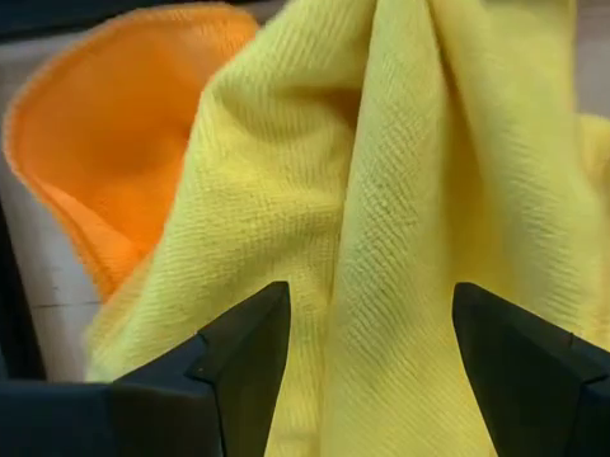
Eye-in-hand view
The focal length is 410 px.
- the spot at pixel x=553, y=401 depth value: 6.1 centimetres.
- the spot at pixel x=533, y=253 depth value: 11.8 centimetres.
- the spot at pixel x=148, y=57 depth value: 13.3 centimetres.
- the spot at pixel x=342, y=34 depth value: 12.5 centimetres.
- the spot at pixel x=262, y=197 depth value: 13.0 centimetres.
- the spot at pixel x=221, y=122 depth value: 12.9 centimetres.
